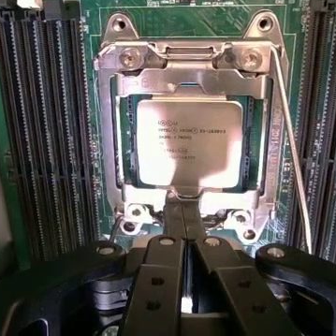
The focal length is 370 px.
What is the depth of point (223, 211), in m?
0.162
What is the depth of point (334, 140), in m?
0.147
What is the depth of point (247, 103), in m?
0.144
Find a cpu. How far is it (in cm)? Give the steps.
Pixel: (189, 142)
Opposite edges: (136, 144), (241, 146)
Span in pixels = √((241 − 136)² + (146 − 144)²) = 105 px
Real span ≈ 4.3 cm
Distance = focal length × real span / span in pixels = 370 × 4.3 / 105 = 15.2 cm
